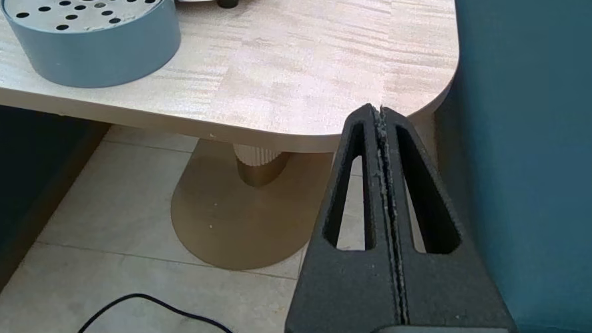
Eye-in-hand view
<question>what is the distance from camera to pixel (x=580, y=66) minus the distance to pixel (x=476, y=172)
Use cm. A rough figure will do.</question>
<answer>16</answer>
<question>what is the distance from camera to pixel (x=42, y=207) minus the distance to pixel (x=277, y=33)
Use cm. A rough figure will do.</question>
<answer>65</answer>
<question>Need depth of pixel (x=574, y=32) from the camera. Use cm. A rough figure will do.</question>
<answer>95</answer>
